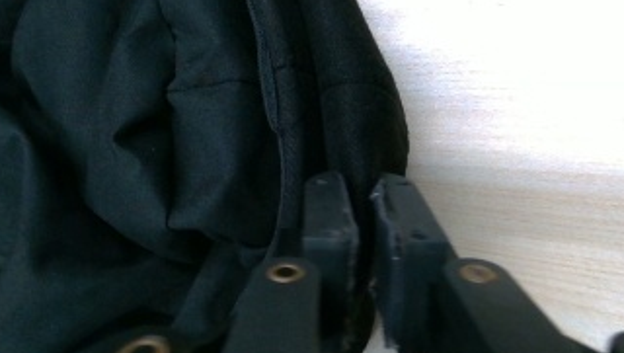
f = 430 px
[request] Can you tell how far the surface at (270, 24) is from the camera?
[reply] 106 millimetres
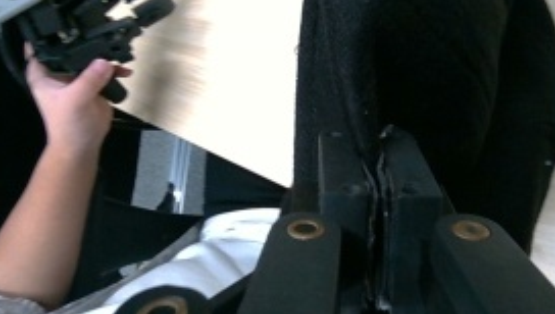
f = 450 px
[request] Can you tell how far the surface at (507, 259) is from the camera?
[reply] 62 millimetres
